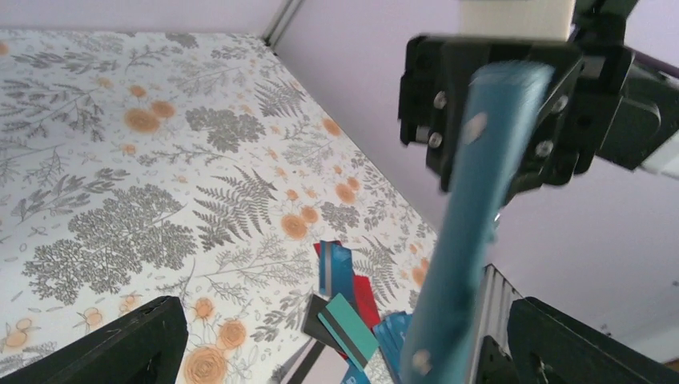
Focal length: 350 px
Query: Where along the depth axis is point (50,364), counting from the camera? (in centimeters)
Result: About 6.2 centimeters
Query: Where along the depth axis is point (299,18), counting from the camera? (in centimeters)
Result: About 76.7 centimeters
Query: Need depth of point (660,81) from the camera. (in centimeters)
Result: About 21.0 centimeters
